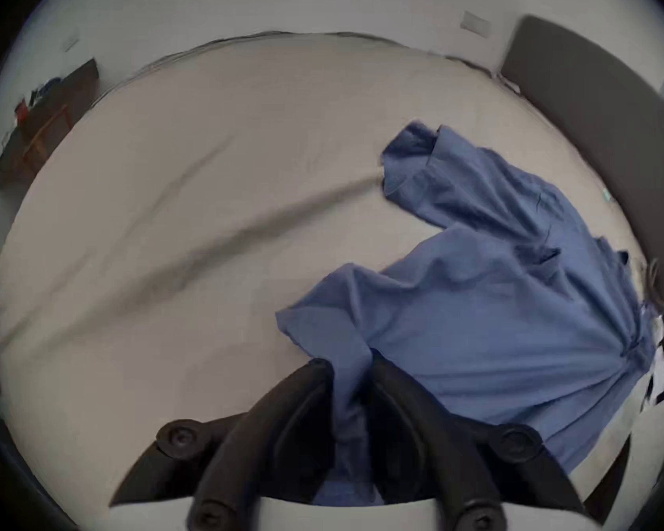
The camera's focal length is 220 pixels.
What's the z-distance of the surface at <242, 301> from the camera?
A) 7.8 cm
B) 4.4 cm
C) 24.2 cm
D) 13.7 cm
D) 13.7 cm
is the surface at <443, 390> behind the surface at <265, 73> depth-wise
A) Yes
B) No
B) No
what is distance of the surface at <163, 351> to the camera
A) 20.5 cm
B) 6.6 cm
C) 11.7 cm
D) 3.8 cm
C) 11.7 cm
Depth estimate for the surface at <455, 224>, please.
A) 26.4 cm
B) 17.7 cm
B) 17.7 cm
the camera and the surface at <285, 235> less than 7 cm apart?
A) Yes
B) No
B) No
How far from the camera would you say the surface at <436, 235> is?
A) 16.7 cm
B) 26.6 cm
A) 16.7 cm
